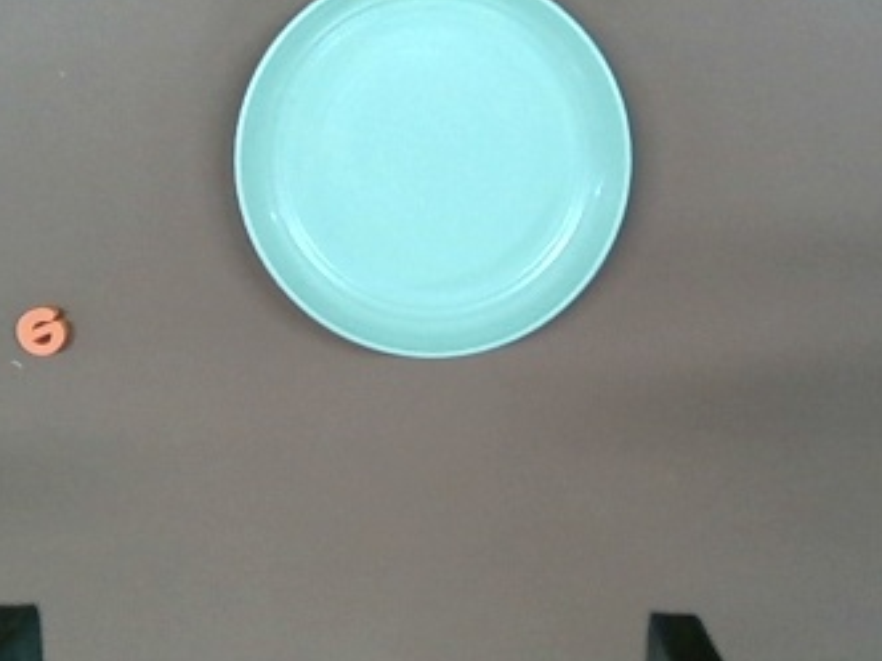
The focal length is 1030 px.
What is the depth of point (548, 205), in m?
0.54
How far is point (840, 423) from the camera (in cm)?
56.8
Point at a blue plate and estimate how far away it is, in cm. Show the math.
Position in the image: (434, 149)
Endpoints: (256, 248), (608, 72)
Span in the image = sqrt((608 - 256)^2 + (248 - 72)^2) = 394 px
True span ≈ 19.7 cm
Distance from the camera = focal length * true span / span in the image = 1030 * 19.7 / 394 = 51.5 cm
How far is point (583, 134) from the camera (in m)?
0.53
